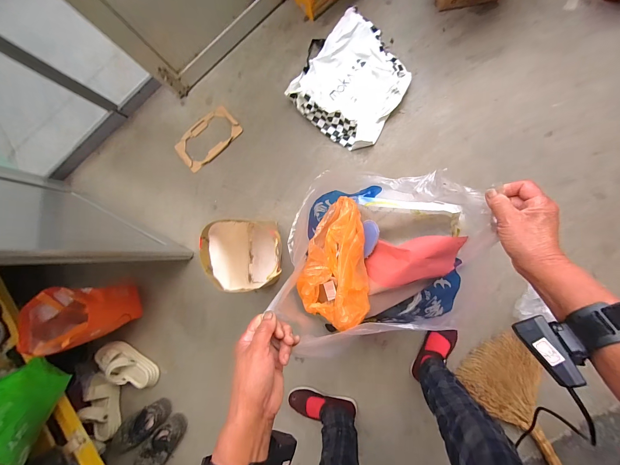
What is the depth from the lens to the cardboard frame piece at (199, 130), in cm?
111.0
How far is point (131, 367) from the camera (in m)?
1.001
